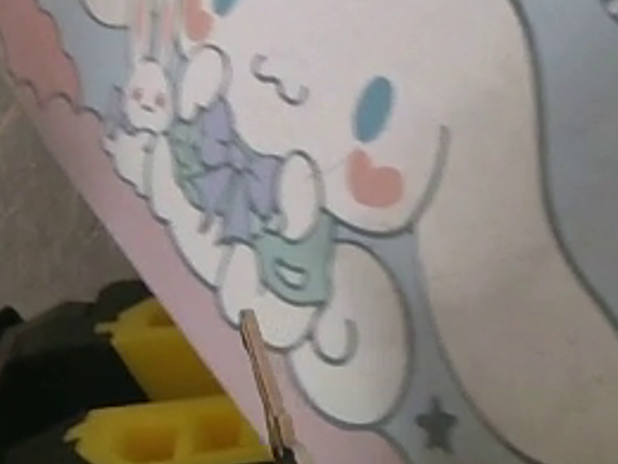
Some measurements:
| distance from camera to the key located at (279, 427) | 120 millimeters |
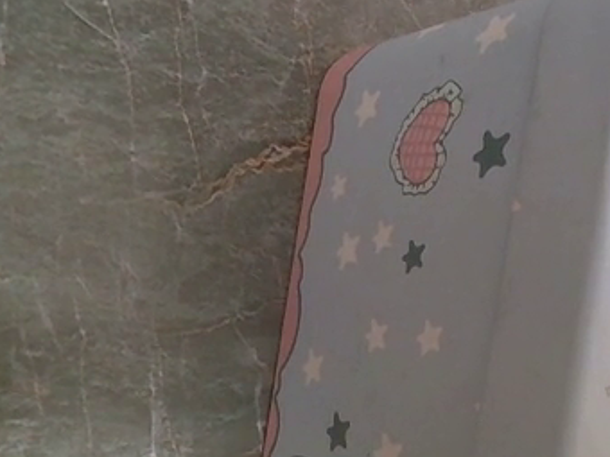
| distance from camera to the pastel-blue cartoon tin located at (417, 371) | 103 millimeters |
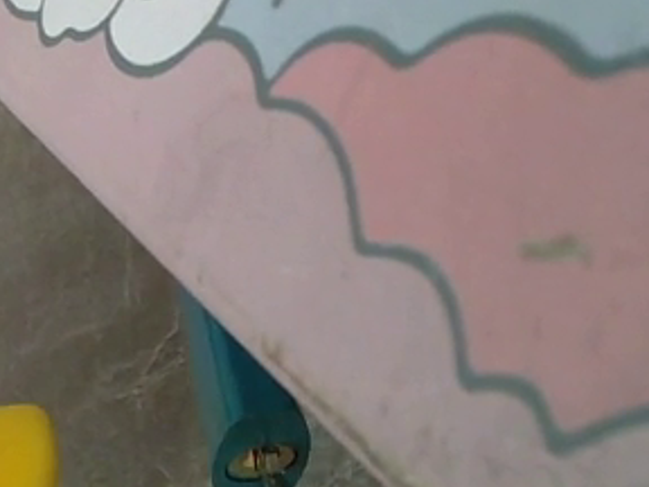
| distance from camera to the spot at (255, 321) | 54 millimeters |
